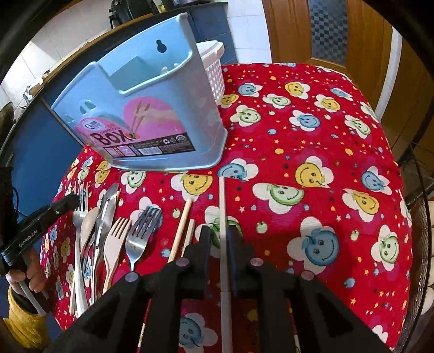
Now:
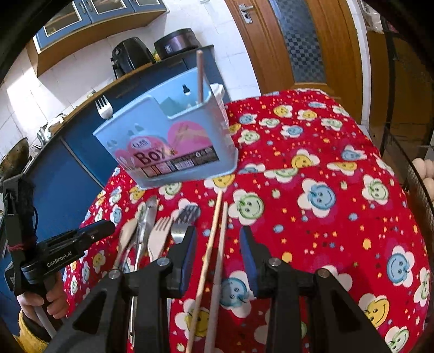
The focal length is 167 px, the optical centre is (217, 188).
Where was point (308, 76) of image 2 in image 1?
[328, 54]
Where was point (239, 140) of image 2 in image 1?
[232, 118]
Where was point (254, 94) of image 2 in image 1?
[264, 61]
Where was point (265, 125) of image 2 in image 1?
[270, 103]
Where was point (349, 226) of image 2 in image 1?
[340, 294]
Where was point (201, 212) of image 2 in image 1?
[162, 222]
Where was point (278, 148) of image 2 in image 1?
[282, 143]
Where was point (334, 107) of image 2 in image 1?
[362, 104]
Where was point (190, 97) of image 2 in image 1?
[164, 57]
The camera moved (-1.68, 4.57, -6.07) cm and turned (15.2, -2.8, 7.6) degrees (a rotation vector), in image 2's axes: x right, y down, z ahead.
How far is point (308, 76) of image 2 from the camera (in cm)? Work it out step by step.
Match in image 1: (328, 54)
Lens distortion: too large to triangulate
Estimated depth ~ 88.5 cm
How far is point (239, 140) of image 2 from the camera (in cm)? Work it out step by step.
Match in image 1: (232, 118)
Lens distortion: too large to triangulate
Estimated depth ~ 27.5 cm
